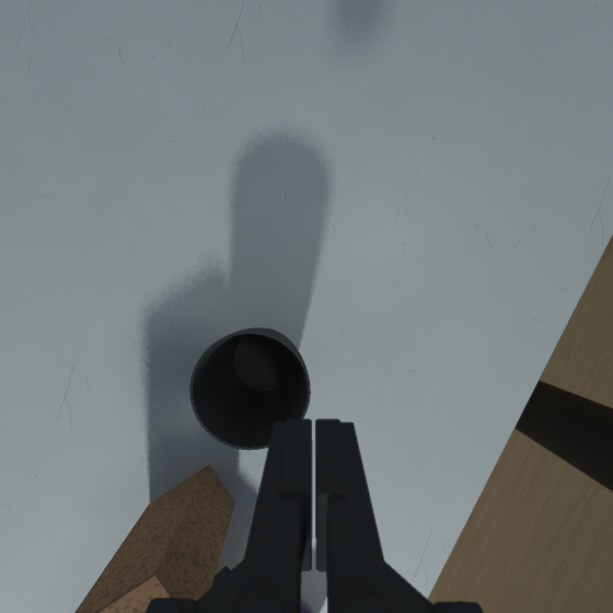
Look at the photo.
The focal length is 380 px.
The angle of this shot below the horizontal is 87°.
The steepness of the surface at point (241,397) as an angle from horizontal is 83°.
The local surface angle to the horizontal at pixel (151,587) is 0°.
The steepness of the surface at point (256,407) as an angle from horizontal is 83°.
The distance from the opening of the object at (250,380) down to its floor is 2.7 in.
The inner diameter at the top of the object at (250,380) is 1.9 in.
